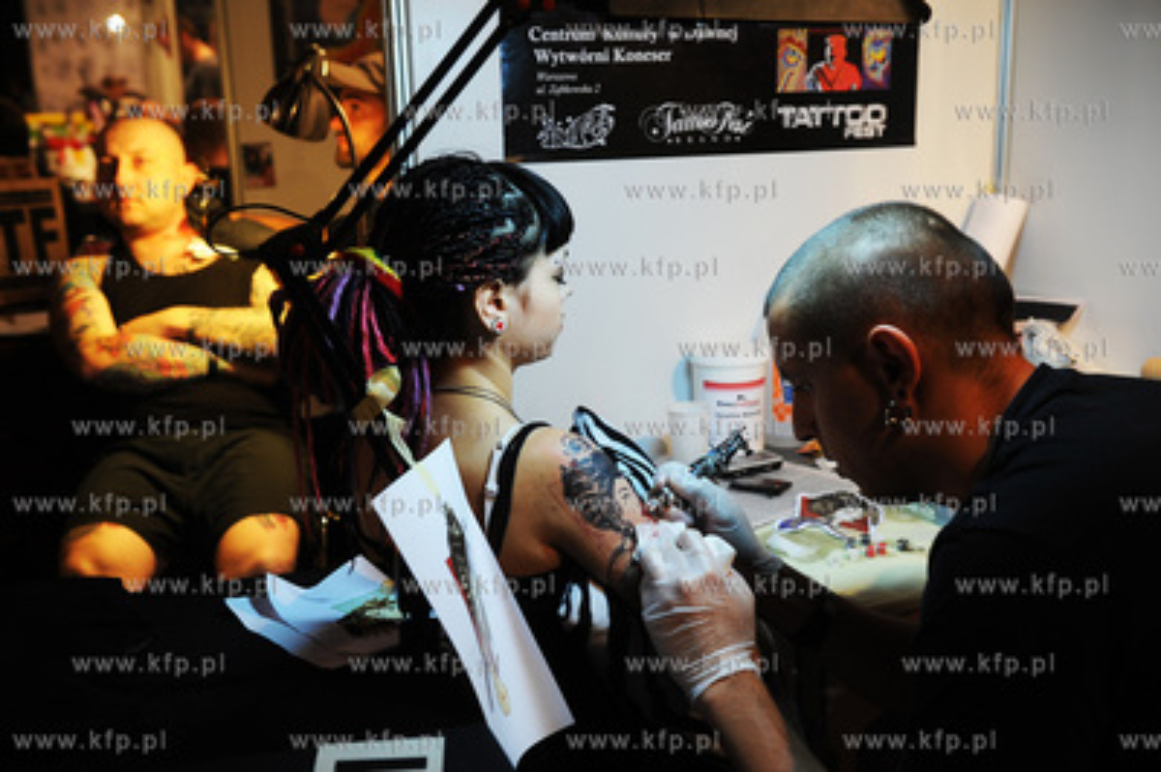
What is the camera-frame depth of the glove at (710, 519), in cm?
133.0
